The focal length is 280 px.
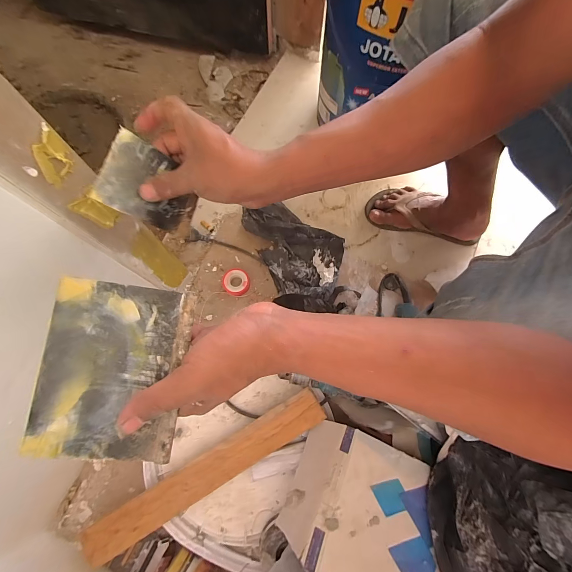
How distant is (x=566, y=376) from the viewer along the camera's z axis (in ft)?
0.603

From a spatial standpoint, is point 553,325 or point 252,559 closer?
point 553,325

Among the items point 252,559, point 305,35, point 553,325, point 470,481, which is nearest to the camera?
point 553,325

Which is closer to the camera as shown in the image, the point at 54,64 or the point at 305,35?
the point at 305,35

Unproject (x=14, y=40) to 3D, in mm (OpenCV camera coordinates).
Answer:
(-814, -737, 850)

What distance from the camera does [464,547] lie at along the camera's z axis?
349mm

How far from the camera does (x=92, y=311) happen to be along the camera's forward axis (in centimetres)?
19.7

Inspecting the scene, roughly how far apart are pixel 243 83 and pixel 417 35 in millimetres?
609

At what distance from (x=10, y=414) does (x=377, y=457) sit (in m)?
0.670

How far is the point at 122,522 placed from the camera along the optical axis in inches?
17.51

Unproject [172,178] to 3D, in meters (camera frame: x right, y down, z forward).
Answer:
(-0.108, -0.103, 0.272)

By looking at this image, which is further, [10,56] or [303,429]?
[10,56]

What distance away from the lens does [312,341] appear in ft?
0.668

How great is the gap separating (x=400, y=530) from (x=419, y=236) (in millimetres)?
533

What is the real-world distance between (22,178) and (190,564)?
55.5 centimetres

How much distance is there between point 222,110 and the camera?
0.771 m

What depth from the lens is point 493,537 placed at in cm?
34.8

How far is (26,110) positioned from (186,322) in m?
0.204

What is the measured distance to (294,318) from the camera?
21.8 cm

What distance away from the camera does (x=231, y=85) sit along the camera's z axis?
31.17 inches

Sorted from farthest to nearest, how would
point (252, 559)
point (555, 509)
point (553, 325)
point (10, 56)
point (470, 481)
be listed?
point (10, 56) → point (252, 559) → point (470, 481) → point (555, 509) → point (553, 325)

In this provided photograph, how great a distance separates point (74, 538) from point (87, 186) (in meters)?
0.571

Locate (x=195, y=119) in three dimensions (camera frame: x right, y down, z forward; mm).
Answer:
(-84, -154, 263)
